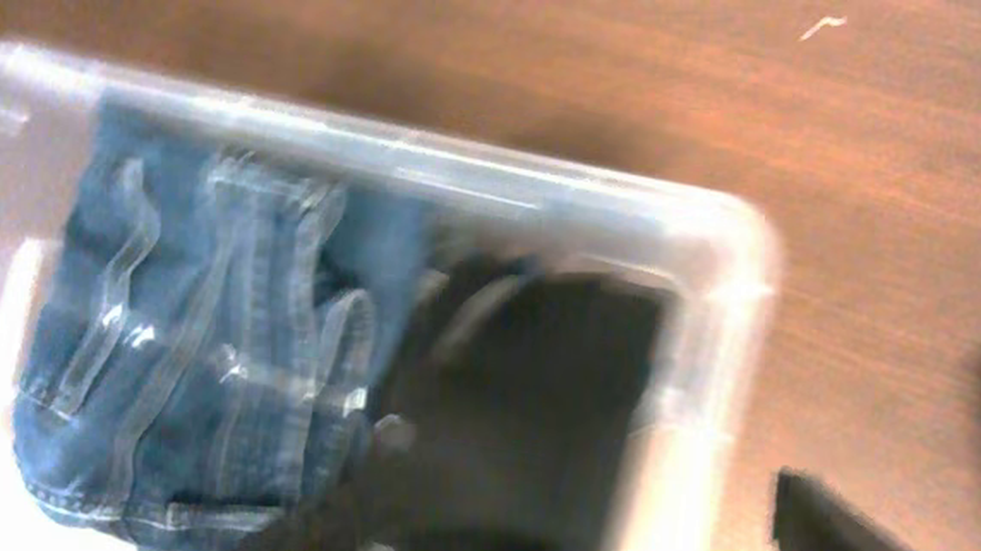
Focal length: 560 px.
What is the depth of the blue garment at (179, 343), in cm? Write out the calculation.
Real size ≈ 17.5 cm
Opposite edges: (46, 301), (363, 402)
Size in the image = √((363 − 46)² + (402 − 301)²) = 333 px
Distance from the camera = focal length × real size ÷ size in the image = 560 × 17.5 ÷ 333 = 29.4 cm
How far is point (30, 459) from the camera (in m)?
0.280
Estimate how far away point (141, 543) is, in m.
0.288
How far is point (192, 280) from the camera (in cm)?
28.6
